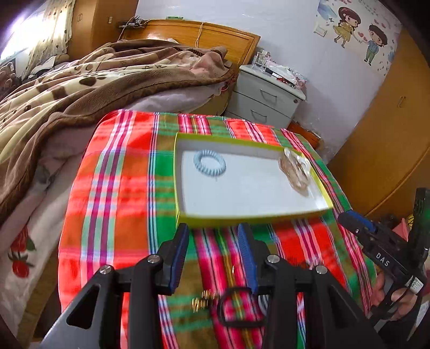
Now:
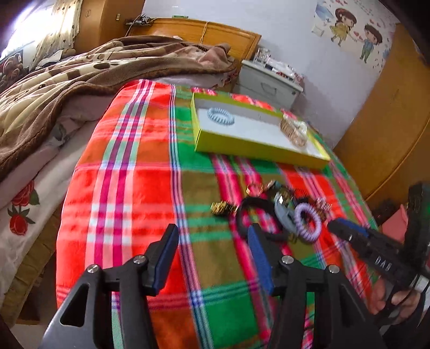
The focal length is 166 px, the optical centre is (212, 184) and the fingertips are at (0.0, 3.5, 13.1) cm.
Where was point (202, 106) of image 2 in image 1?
[188, 147]
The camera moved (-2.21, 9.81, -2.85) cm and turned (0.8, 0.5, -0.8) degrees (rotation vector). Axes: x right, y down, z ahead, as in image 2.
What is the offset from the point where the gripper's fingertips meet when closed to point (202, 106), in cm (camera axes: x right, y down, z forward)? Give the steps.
In image 1: (188, 147)
Lens distortion: too large to triangulate
Depth by eye ≈ 30.4 cm
Right of the camera ≈ -2.0 cm
Down from the camera ≈ -15.7 cm
Offset = (right, down, depth) − fingertips = (-2.0, -15.7, 30.4) − (0.0, 3.5, 13.1) = (-2.0, -19.2, 17.3) cm
Is that point where the fingertips would close? no
